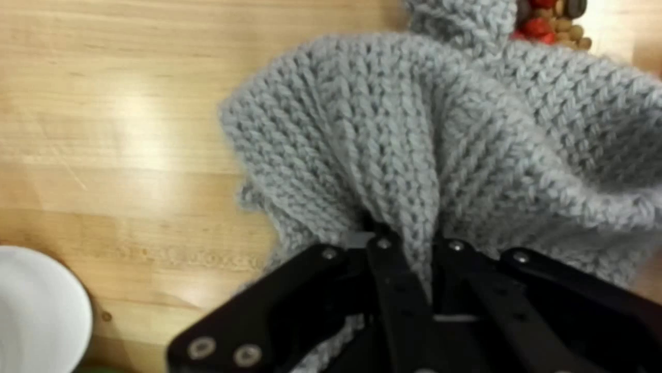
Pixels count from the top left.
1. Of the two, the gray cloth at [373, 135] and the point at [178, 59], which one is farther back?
It would be the point at [178, 59].
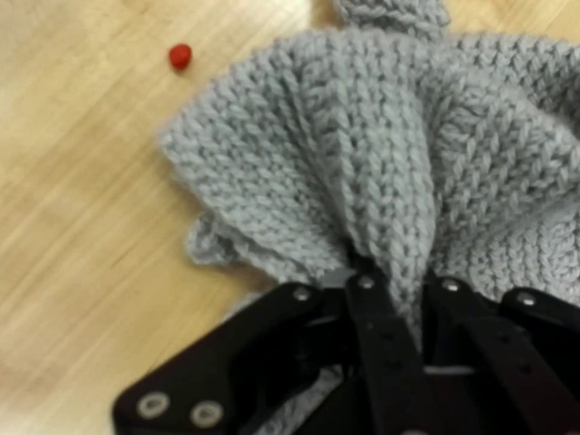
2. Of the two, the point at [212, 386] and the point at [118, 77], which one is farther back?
It would be the point at [118, 77].
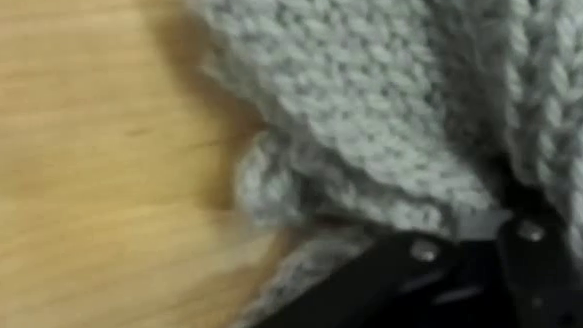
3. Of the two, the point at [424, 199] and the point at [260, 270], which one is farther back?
It would be the point at [260, 270].
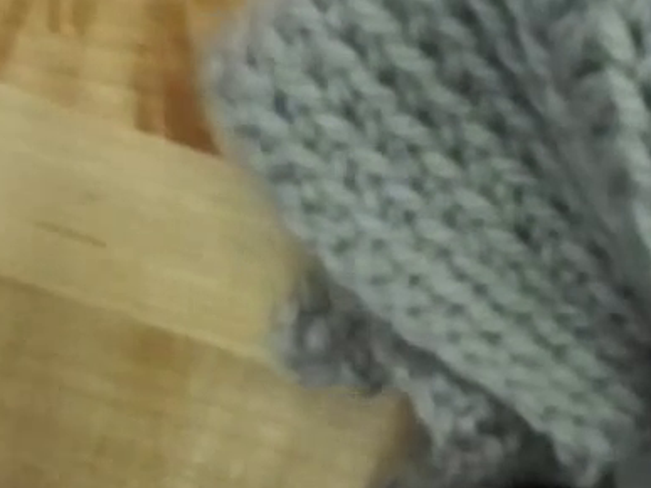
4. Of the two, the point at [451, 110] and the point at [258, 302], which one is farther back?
It would be the point at [258, 302].
